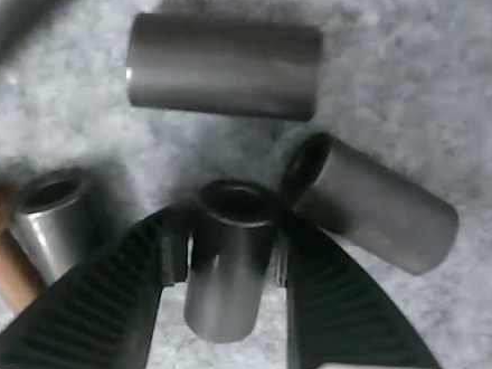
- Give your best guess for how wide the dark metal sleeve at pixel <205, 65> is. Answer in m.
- 0.017 m
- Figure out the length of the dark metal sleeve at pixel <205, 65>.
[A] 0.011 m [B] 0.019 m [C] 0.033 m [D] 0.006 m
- C
